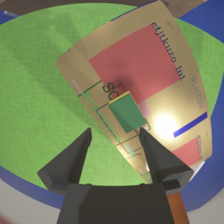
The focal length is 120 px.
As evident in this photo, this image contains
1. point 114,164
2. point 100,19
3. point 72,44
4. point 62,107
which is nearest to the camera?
point 100,19

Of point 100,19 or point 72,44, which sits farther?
point 72,44

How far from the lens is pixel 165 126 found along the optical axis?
0.304 m

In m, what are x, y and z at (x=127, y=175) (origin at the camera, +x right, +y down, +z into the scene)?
(0.057, 0.242, 0.397)

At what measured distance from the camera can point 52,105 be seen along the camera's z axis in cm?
29.9

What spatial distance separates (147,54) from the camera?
23.4cm

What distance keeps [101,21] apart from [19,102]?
34.9 cm

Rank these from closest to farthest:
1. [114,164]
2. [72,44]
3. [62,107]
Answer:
[72,44]
[62,107]
[114,164]

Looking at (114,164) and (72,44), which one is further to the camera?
(114,164)

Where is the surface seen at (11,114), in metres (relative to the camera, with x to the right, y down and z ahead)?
(-0.379, 0.011, 0.324)

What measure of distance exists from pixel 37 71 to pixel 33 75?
0.022 metres

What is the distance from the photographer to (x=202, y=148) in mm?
334

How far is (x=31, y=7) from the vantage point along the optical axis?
410mm

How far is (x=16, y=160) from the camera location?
0.444 metres

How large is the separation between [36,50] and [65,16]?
0.119m

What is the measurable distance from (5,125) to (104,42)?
1.662ft

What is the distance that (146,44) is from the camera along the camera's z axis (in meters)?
0.224

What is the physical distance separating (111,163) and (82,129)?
0.524 feet

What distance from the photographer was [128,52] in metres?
0.235

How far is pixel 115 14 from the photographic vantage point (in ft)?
0.653

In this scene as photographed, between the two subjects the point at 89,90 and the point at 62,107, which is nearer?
the point at 89,90

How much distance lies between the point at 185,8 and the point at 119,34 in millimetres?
533

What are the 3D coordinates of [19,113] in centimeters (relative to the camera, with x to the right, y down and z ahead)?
(-32.7, 0.7, 31.9)
